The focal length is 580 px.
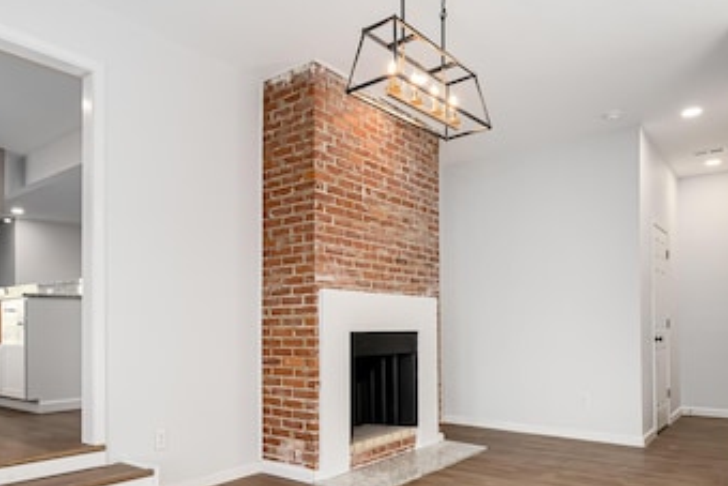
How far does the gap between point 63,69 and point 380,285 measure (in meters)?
2.47

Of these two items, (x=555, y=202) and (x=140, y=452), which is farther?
(x=555, y=202)

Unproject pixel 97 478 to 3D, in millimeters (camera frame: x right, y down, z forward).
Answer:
(-1327, 1169, 2658)

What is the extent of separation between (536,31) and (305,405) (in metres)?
2.71

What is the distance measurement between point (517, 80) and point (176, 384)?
3.14m

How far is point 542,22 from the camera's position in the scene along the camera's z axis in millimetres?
3589

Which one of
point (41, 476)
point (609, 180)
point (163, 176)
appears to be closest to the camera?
point (41, 476)

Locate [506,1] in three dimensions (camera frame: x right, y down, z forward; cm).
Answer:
(75, -126, 335)

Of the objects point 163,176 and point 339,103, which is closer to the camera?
point 163,176

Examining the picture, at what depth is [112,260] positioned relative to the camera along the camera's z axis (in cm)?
314

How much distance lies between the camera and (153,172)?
3433mm

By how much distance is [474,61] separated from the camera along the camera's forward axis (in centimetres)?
407

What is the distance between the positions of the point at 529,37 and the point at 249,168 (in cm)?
197

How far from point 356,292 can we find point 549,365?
2402 mm

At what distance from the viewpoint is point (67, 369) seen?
15.8 feet

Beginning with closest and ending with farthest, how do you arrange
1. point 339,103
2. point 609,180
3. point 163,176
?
point 163,176 < point 339,103 < point 609,180

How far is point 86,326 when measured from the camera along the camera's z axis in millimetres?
3018

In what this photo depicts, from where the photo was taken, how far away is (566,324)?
17.9ft

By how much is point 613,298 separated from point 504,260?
3.69 ft

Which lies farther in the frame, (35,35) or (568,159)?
(568,159)

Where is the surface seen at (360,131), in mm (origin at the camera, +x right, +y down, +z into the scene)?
(-38, -786, 4400)

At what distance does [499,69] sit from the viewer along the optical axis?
4.20 meters

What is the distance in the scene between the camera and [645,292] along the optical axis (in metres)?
5.31
